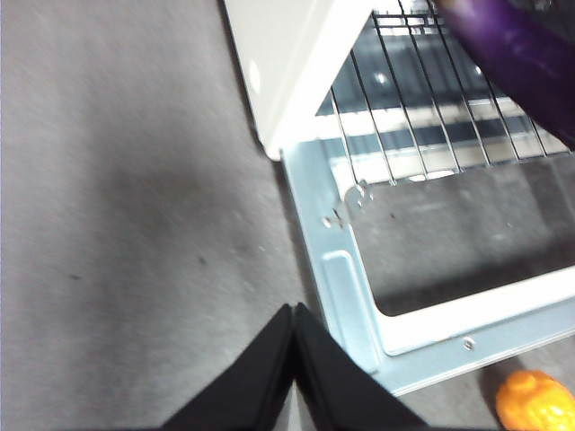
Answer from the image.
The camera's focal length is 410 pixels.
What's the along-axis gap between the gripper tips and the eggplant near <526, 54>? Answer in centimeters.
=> About 17.5cm.
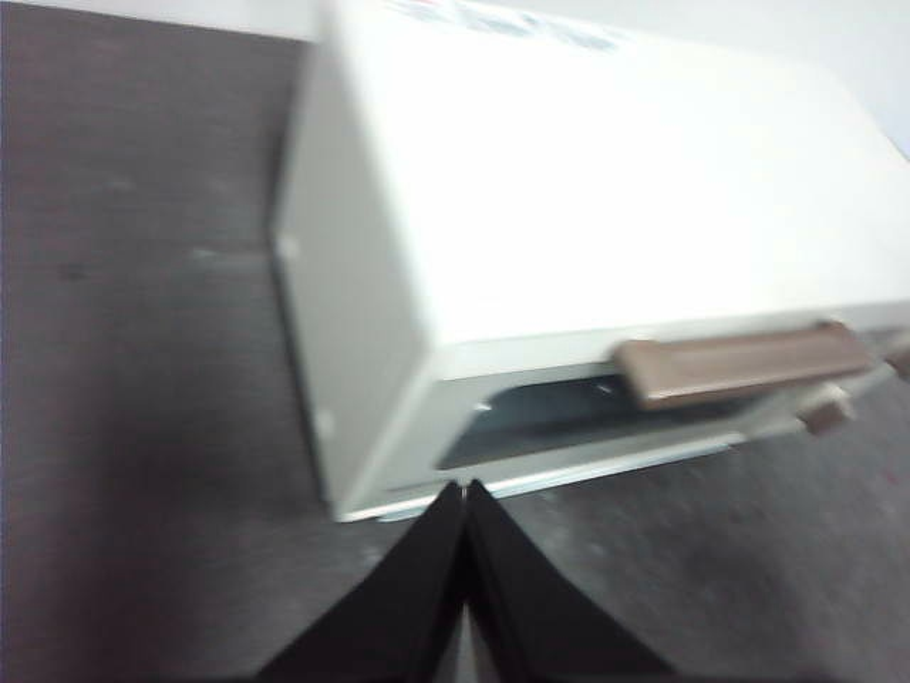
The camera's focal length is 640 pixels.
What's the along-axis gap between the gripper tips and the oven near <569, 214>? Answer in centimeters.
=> About 16.0cm.
